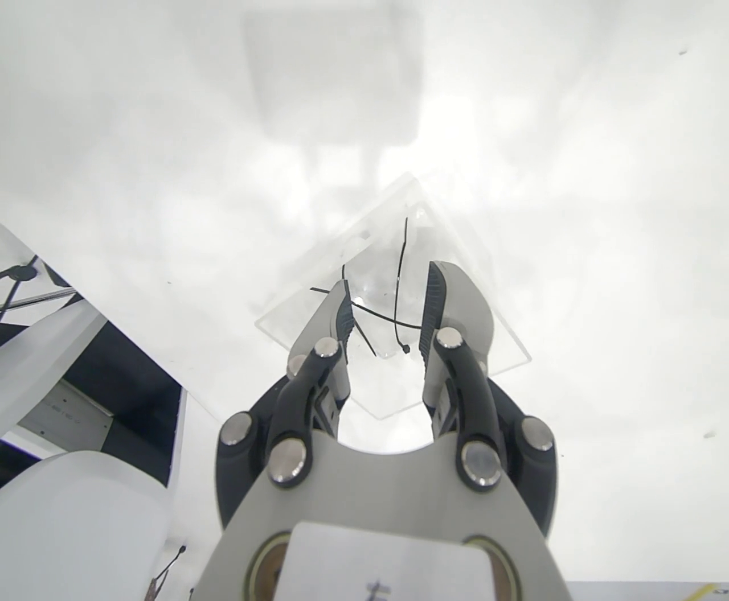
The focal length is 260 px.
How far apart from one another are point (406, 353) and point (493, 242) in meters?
0.094

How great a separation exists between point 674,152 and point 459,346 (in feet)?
0.434

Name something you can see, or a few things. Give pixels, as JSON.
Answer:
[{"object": "clear plate", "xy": [496, 342]}]

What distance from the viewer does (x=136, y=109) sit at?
111mm

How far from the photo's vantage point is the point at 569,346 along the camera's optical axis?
0.557ft

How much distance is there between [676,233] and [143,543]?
1.538 ft

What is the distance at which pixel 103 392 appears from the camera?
0.446 metres

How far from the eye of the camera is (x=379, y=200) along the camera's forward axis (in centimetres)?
12.7

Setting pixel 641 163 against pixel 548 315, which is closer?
pixel 641 163

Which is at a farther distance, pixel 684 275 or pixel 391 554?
pixel 684 275

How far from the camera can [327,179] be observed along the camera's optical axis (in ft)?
0.405

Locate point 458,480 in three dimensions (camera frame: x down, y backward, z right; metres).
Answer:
(0.043, -0.055, 0.015)

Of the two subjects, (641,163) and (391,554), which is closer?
(391,554)

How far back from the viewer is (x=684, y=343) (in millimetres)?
163

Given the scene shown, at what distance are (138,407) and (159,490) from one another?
12.07 inches

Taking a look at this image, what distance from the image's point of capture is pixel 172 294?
0.535 ft

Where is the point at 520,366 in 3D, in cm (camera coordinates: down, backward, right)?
(6.1, -18.2, 9.6)

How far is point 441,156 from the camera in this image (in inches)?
4.58
